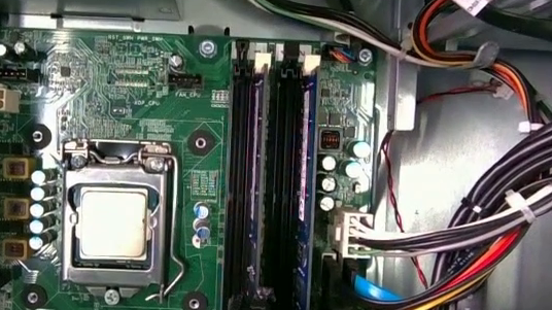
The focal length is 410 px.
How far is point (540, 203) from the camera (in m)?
0.135
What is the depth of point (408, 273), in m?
0.199
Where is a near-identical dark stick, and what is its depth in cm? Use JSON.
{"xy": [306, 181], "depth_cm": 16.9}
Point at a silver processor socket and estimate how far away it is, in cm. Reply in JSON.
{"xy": [116, 221], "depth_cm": 18.4}
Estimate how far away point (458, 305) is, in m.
0.142
